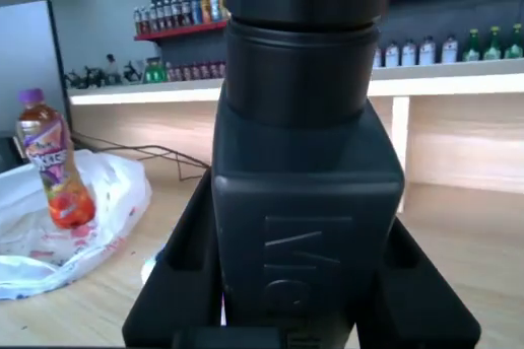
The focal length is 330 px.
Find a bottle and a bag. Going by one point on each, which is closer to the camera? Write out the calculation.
Bottle: at (43, 130), depth ≈ 48.3 cm
Bag: at (7, 258), depth ≈ 41.7 cm
Depths: 41.7 < 48.3
Closer: bag
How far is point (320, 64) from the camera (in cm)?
6.2
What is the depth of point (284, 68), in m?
0.062
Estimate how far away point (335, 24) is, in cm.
5.8
